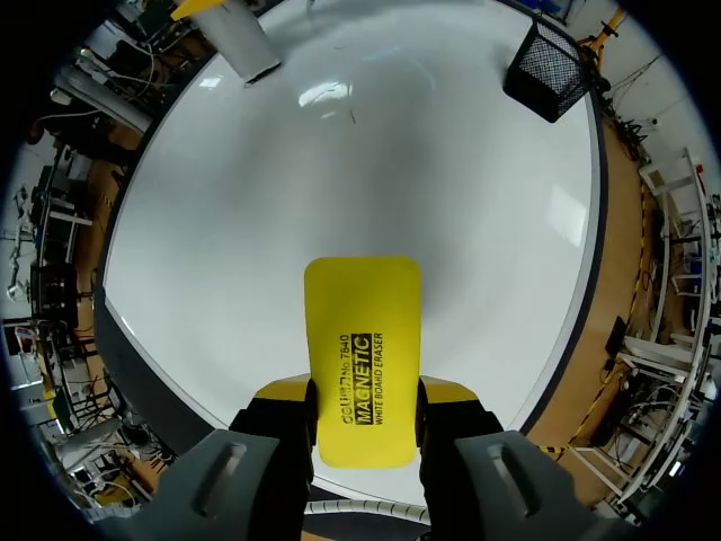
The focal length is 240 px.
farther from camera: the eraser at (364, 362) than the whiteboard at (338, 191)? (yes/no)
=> No
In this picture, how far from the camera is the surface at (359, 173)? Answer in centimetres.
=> About 17.8 centimetres.
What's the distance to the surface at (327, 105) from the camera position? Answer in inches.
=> About 7.1 inches.
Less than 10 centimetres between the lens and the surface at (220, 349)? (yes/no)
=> No
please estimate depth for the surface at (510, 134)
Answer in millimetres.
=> It's about 169 millimetres away.
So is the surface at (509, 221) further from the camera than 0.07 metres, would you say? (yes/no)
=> Yes
